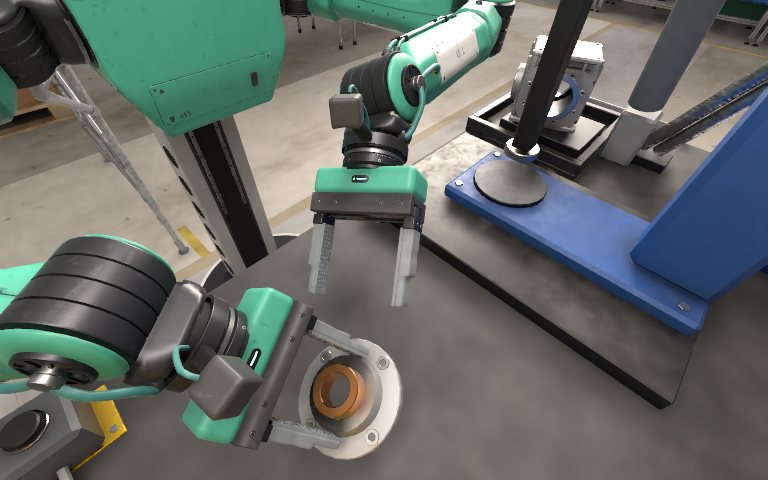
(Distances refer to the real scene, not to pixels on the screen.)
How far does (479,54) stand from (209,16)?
0.45 m

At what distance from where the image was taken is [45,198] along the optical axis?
2022 mm

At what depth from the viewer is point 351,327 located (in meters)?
0.52

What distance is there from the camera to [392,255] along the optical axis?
61.5cm

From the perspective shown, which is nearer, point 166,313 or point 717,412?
point 166,313

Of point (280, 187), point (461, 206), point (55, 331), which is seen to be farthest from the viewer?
point (280, 187)

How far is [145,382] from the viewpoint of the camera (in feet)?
0.70

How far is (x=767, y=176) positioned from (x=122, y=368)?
2.018 feet

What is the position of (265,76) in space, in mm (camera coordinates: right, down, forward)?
(-245, -337, 698)

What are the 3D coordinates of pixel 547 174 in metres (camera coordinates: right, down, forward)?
(0.357, -0.143, 0.738)

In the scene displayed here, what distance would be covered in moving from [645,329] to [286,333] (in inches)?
20.13

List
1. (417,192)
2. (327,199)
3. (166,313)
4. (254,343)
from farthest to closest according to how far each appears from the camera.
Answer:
1. (327,199)
2. (417,192)
3. (254,343)
4. (166,313)

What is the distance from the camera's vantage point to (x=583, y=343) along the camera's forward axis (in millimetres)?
477

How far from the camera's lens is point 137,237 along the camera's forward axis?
182.9cm

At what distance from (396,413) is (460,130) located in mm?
2603

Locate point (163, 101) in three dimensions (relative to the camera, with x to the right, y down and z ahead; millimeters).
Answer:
(-381, -240, 585)

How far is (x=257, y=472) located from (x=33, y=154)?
3087mm

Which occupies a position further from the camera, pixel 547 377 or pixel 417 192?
pixel 547 377

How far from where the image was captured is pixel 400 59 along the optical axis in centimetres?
32.8

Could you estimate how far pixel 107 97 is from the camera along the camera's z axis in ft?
9.48

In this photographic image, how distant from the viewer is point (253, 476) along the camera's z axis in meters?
0.39

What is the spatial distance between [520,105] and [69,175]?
2.72 metres

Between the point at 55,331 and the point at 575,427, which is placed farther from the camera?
the point at 575,427
